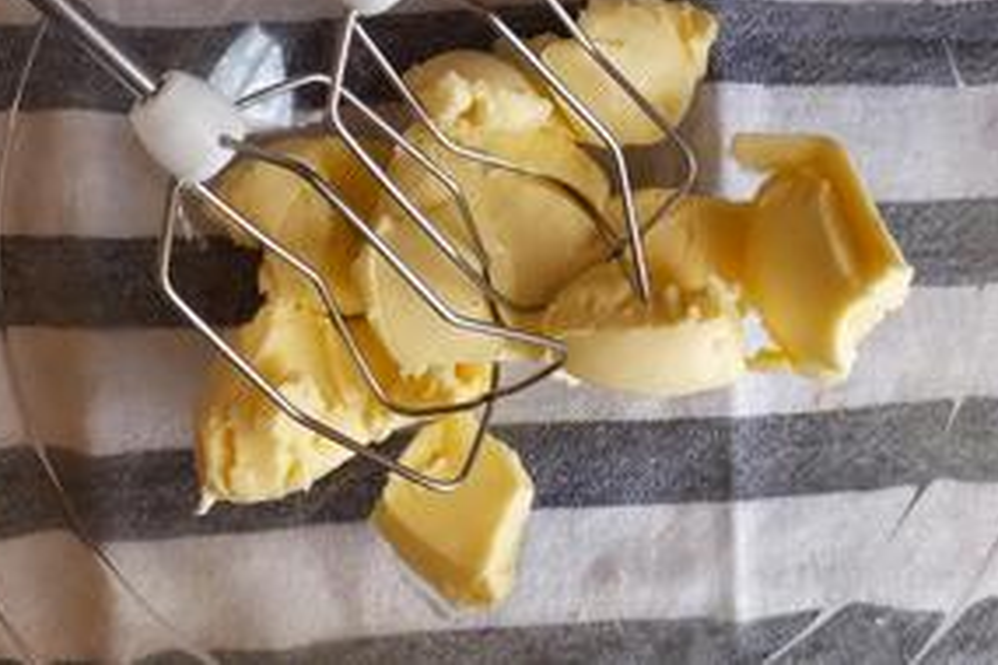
- what depth is the yellow butter chunk near x=817, y=253 at
A rough figure will do.
- 0.50 meters
- At what distance from the camera does pixel x=138, y=229 appear? A rough figure will do.
- 0.58 meters
- Pixel x=162, y=43 — depth? A rough figure will do.
- 0.59 meters
- does pixel x=891, y=145 sit further than 0.3 meters away from the lens
- Yes
- I'd like the distance from the camera to pixel x=954, y=456. A rough figure will do.
- 0.58 meters
- Estimate, in the real 3D scene, the distance from the yellow butter chunk near x=817, y=253 to pixel x=162, y=43. A rough figure will do.
- 0.17 meters
